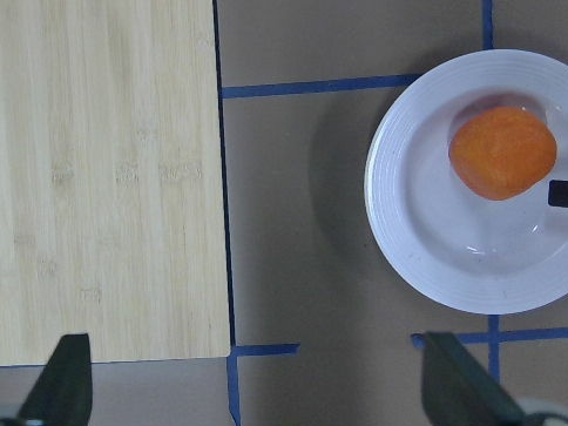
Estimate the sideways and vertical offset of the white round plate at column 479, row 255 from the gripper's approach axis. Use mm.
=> You'd move 222 mm right and 69 mm down.
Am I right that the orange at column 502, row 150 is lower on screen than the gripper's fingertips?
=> No.
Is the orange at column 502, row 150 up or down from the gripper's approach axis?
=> Move up.
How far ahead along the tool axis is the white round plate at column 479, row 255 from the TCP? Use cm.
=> Roughly 31.4 cm.
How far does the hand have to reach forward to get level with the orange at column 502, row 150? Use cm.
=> 26.1 cm ahead.
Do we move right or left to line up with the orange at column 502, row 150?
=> Right, that's it.
